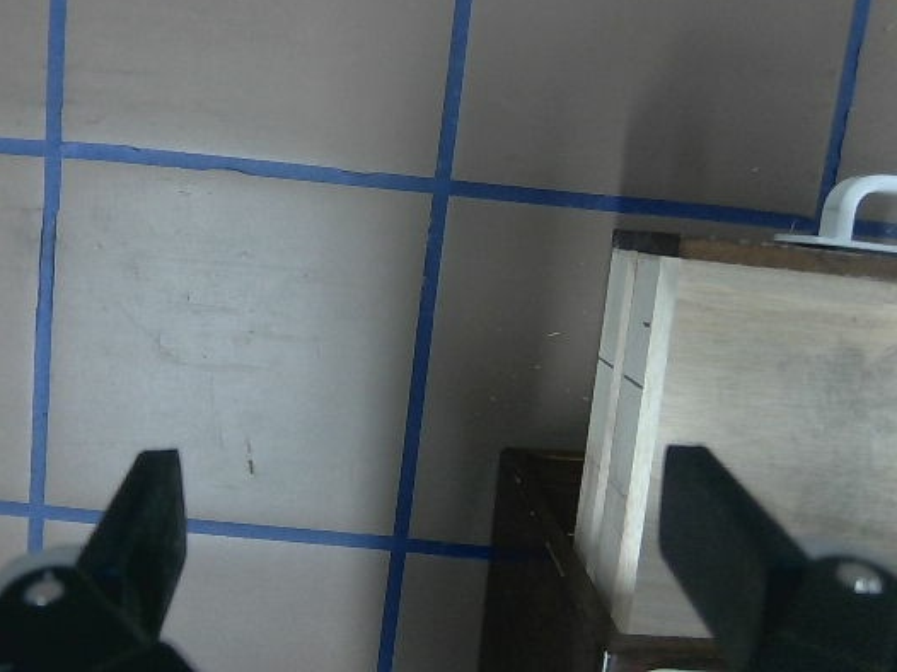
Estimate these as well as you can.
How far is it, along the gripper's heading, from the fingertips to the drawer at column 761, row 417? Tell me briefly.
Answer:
About 218mm.
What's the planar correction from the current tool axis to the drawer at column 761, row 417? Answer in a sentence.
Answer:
It's 175mm to the right and 83mm down in the gripper's frame.
